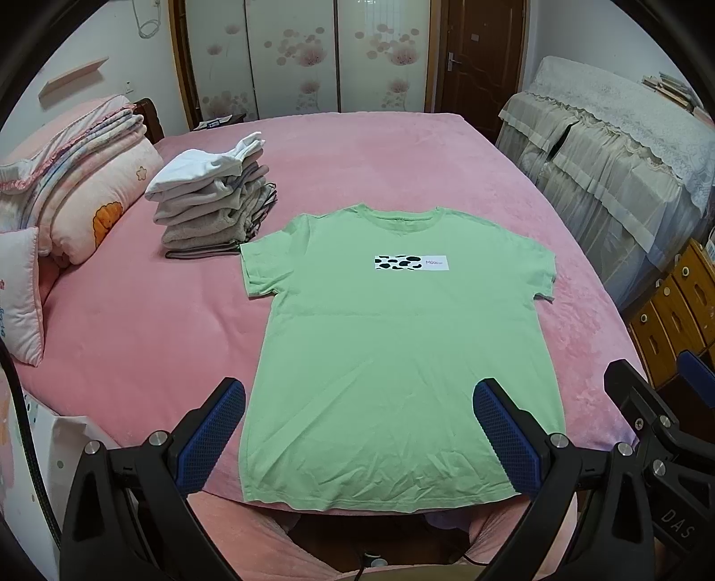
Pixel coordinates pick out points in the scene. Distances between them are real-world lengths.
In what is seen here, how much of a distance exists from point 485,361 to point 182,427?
39.8 cm

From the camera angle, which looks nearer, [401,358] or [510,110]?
[401,358]

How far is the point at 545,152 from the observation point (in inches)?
42.48

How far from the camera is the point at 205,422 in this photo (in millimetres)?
80

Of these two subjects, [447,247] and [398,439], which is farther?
[447,247]

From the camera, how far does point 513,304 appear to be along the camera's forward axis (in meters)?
0.43

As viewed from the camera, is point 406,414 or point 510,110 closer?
point 406,414

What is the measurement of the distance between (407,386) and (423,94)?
2.28 meters

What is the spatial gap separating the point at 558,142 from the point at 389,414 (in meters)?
1.62

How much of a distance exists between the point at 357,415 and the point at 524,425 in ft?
0.94

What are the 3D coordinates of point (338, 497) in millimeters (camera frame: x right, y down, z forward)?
(-22, 248, 286)

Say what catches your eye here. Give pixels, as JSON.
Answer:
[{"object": "thin black cable", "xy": [27, 429]}]

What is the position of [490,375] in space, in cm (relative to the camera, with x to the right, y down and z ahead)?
(19.9, 10.7, 36.1)

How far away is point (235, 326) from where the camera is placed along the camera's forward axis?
1.414ft

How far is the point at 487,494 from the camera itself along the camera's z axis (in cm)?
27.5

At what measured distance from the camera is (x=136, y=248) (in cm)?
58.3

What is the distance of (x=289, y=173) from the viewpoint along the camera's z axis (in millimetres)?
783

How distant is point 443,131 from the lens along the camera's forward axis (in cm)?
104.3
